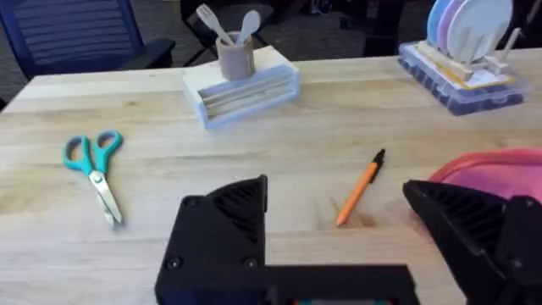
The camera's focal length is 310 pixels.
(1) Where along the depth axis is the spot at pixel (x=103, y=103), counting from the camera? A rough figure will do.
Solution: 58 cm
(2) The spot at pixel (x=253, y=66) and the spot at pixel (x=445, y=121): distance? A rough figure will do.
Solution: 33 cm
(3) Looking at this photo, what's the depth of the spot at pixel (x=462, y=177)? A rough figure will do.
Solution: 33 cm
